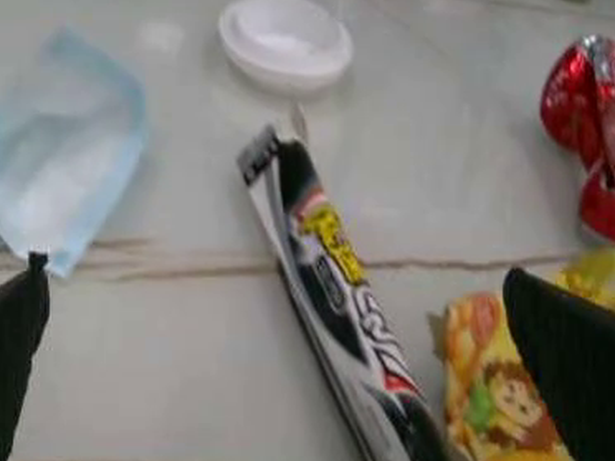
- Is the yellow wrapper located at (498, 420) nearer the camera than the round white lid located at (283, 40) is?
- yep
- Check whether the distance from the camera to the black-silver wrapper located at (357, 313) is below 8.7 cm.
- nope
- Now determine: the spot at (514, 177) or the spot at (75, 314), which is farther from the camera?
- the spot at (514, 177)
- What distance separates the yellow wrapper located at (498, 420) from the black-silver wrapper located at (357, 313), in cm? A rough figure will do.
- approximately 6 cm
- What depth does the camera see the spot at (386, 392) at, in cm? A rough figure will do.
- approximately 20 cm
- Estimate the camera's range to the spot at (30, 20). Measure in cm. A rough figure will do.
- approximately 35 cm
- Camera distance of the spot at (134, 205), in cm? A rough figure will do.
- approximately 27 cm
- What is the depth value of the spot at (60, 354), in cm? A rough figure will do.
- approximately 20 cm
